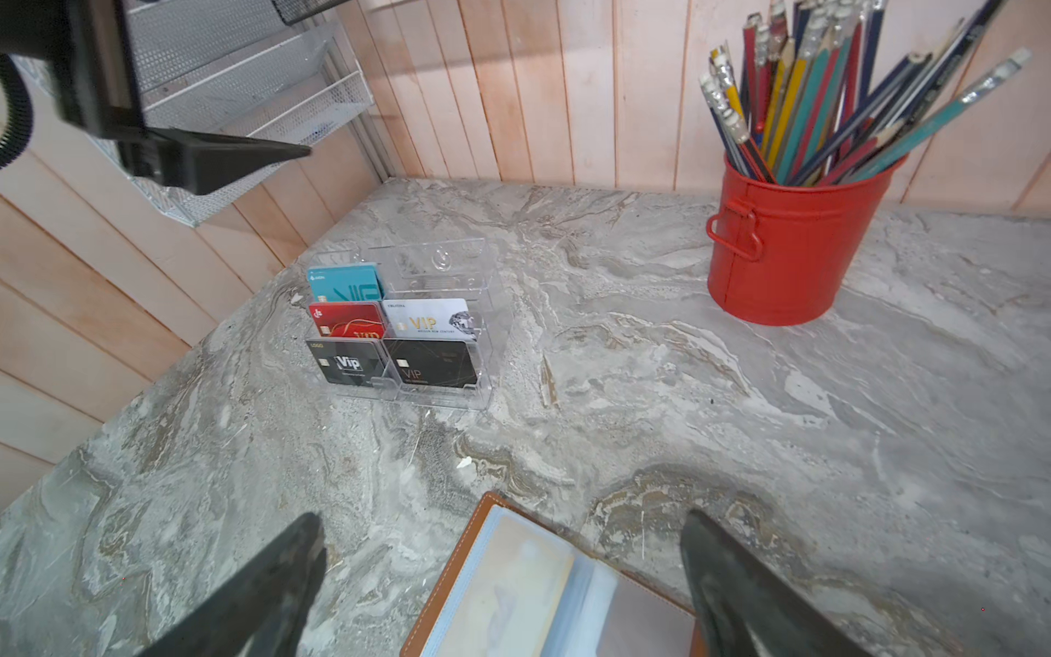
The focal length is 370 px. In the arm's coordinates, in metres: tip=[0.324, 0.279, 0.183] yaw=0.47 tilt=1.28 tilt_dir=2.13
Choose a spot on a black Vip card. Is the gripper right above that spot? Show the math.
Black Vip card: pixel (432, 361)
Going straight down, the gripper lands at: (580, 634)
Offset right in the image ≈ -0.100 m
Offset up in the image ≈ 0.184 m
Image right, in the arm's axes = (cos(yaw), sin(yaw)) = (cos(0.47), sin(0.47)) = (0.892, 0.453)
Image up, in the arm's axes = (-sin(yaw), cos(yaw)) = (-0.453, 0.892)
Move = offset right × image right + offset up × image up = -0.100 × (0.892, 0.453) + 0.184 × (-0.453, 0.892) = (-0.173, 0.119) m
New position = tip + move = (0.324, 0.279) + (-0.173, 0.119) = (0.151, 0.398) m
Length of the move = √((-0.173)² + 0.119²) = 0.210 m
Lined up (within 0.02 m)? 0.210 ≥ 0.02, so no
